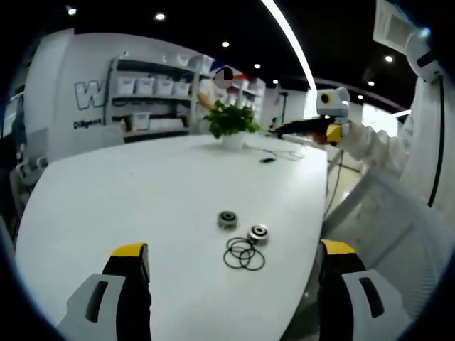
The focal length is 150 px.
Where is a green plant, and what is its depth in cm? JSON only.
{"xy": [231, 120], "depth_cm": 84.6}
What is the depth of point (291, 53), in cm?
267.6
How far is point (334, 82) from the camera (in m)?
2.960
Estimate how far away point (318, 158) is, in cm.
114.2
